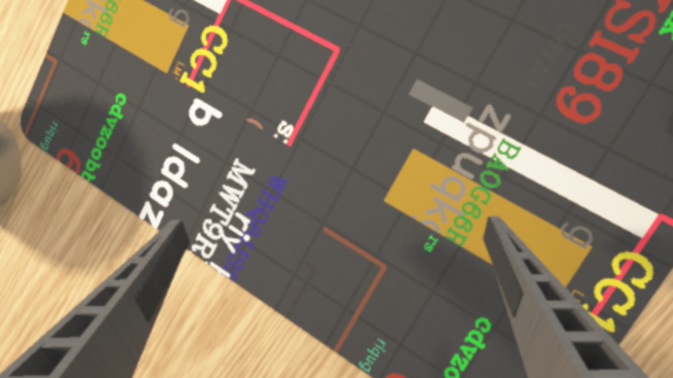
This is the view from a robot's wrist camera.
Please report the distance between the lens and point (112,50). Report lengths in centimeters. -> 21.9cm or so.
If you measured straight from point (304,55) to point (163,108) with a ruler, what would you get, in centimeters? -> 8.4cm or so.
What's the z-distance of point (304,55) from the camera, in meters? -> 0.187m.
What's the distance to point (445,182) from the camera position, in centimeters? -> Point (445,182) sits about 17.1cm away.
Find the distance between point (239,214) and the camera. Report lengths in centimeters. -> Roughly 20.1cm from the viewpoint.
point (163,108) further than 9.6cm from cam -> yes
